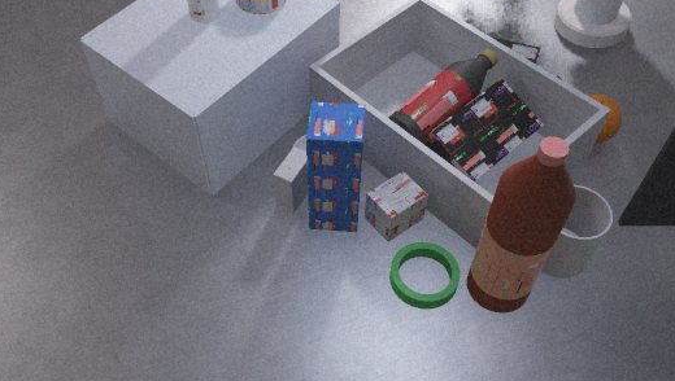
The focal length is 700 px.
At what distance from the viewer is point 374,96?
1.25 meters

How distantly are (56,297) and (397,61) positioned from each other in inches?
28.66

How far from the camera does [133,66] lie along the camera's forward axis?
103.1 centimetres

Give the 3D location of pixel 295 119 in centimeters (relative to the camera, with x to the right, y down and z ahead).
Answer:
(-7.4, -12.3, 120.7)

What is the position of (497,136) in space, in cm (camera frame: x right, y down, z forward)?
(24.5, -8.3, 110.2)

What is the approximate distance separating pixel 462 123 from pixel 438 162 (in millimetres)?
112

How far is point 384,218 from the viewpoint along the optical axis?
3.407 ft

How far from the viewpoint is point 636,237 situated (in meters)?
1.09

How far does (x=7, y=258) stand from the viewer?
3.424 ft

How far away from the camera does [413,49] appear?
4.337 feet

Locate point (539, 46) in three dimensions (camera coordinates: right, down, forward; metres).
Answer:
(0.372, -0.269, 1.337)

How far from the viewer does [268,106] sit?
111.2 centimetres

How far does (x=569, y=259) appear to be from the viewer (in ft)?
3.29

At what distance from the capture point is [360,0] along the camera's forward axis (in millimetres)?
1415
